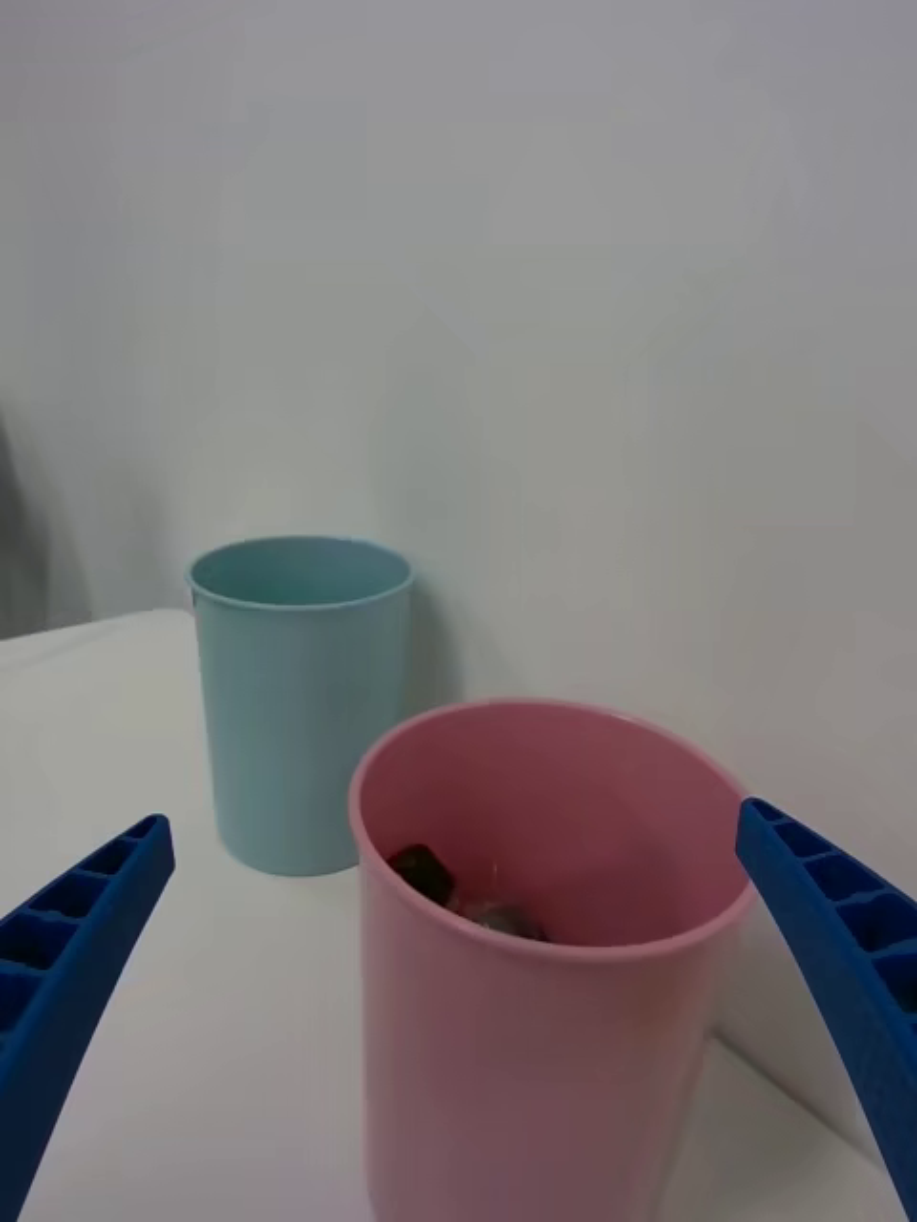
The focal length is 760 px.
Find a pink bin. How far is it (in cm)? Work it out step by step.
Location: (478, 1075)
Opposite edges: (363, 961), (719, 961)
Size in pixels = 719 − 363 = 356 px
Physical size ≈ 13.5 cm
Depth = focal length × physical size / size in pixels = 760 × 13.5 / 356 = 28.8 cm
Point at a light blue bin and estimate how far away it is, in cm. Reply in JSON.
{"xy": [297, 663], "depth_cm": 49.5}
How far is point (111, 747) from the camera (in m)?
0.705
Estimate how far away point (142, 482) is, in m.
1.070
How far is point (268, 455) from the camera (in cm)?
76.4
